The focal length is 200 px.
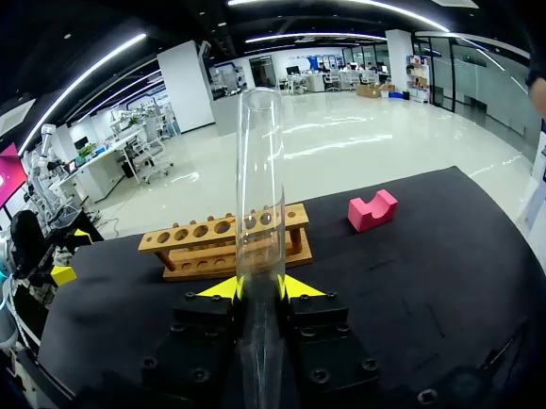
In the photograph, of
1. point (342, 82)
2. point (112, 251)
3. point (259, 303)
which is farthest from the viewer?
point (342, 82)

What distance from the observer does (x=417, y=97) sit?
4025 millimetres

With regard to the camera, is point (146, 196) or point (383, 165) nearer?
point (383, 165)

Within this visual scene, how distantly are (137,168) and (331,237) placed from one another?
11.831ft

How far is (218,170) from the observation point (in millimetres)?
2421

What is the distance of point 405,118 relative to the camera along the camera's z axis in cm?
315.3

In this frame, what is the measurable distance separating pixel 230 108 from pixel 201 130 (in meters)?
1.473

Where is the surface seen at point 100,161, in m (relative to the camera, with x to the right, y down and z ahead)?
(-3.038, -0.768, 2.476)

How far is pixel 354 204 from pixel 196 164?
2764mm

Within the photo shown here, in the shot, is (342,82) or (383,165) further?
(342,82)

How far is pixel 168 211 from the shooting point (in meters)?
1.874

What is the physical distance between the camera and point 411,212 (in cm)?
31.1

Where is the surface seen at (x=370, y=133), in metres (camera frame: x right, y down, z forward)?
(1.484, -1.082, 2.645)

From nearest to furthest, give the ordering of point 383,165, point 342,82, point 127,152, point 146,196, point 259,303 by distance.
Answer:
point 259,303 < point 383,165 < point 146,196 < point 127,152 < point 342,82

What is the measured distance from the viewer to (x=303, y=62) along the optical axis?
5.296 meters

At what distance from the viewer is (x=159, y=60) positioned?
3230mm

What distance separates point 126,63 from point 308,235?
17.801 feet

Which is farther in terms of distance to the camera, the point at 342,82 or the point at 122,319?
the point at 342,82

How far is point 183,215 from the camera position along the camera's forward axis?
5.851ft

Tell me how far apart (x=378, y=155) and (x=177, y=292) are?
2454 mm

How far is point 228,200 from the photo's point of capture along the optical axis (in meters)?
1.855

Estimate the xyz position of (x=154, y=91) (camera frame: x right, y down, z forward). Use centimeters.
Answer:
(-343.4, -331.0, 436.8)

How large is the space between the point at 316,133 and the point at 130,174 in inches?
131.23
